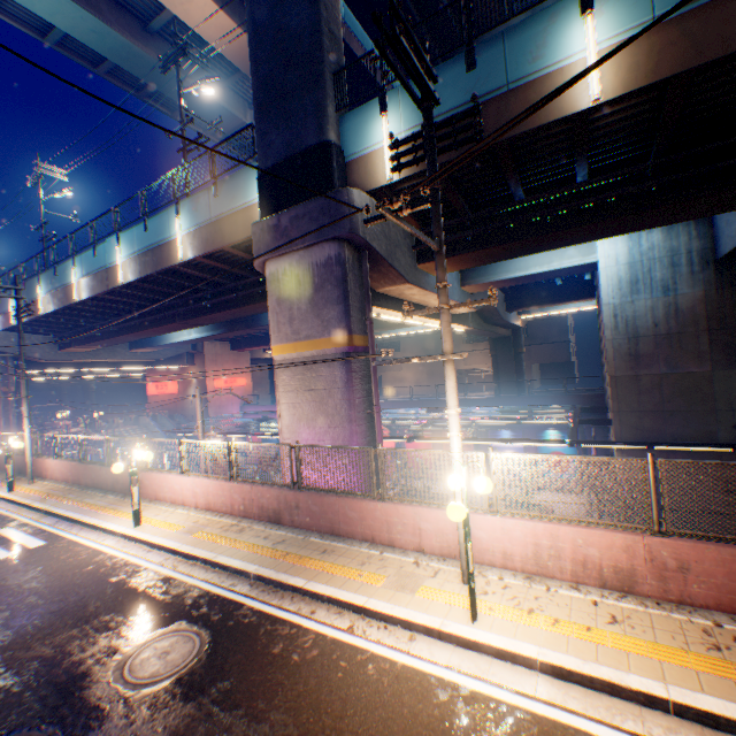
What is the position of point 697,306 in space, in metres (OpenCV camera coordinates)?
(12.42, -2.32, 13.88)

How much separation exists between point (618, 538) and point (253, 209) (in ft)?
46.1

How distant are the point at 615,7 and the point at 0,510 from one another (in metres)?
24.4

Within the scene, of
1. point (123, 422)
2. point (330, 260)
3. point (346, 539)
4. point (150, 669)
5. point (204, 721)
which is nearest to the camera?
point (204, 721)

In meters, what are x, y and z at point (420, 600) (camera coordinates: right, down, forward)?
(0.90, 3.99, 6.30)

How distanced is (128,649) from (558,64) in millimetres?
14244

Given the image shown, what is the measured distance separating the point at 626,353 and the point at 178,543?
56.4ft

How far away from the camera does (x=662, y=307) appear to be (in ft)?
47.3

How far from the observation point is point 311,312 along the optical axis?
36.9 feet

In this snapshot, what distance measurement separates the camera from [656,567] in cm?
579

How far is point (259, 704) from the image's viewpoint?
188 inches

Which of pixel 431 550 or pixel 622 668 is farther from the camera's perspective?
pixel 431 550

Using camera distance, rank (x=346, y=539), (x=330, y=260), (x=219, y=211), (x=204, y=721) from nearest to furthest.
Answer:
1. (x=204, y=721)
2. (x=346, y=539)
3. (x=330, y=260)
4. (x=219, y=211)

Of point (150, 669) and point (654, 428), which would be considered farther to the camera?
point (654, 428)

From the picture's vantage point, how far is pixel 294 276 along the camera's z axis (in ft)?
37.9

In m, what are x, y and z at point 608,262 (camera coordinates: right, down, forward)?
(9.99, -4.37, 15.27)

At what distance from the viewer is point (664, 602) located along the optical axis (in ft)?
18.8

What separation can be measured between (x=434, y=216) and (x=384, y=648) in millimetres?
7175

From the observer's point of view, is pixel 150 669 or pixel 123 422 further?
pixel 123 422

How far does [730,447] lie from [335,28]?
61.3 ft

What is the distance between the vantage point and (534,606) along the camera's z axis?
19.4 ft

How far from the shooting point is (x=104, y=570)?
8.73 m

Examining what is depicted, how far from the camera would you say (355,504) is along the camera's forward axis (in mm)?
8703
